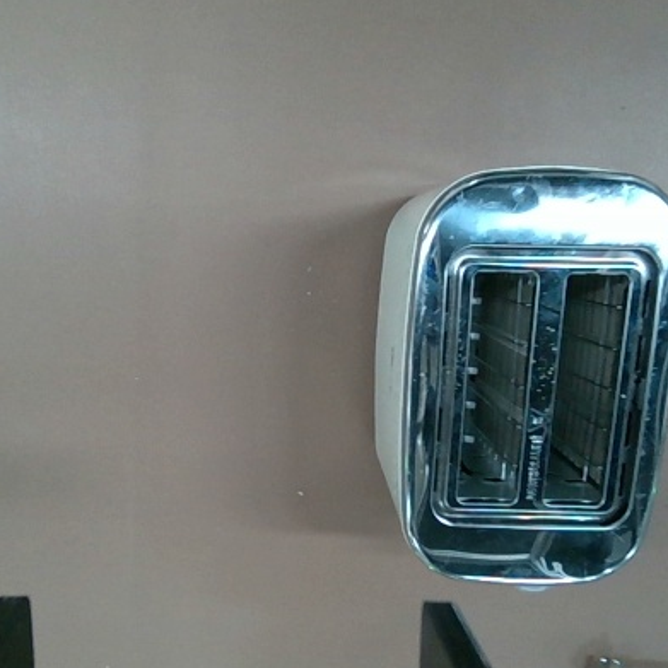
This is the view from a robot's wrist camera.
does the gripper need to shift right to line up with the cream toaster
Answer: yes
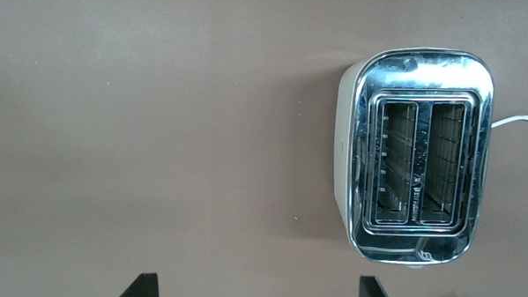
does the gripper need to shift right to line up with the toaster
Answer: yes
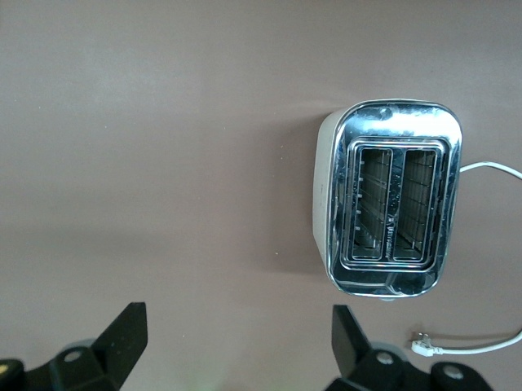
does the gripper need to shift right to line up with the cream toaster
Answer: yes
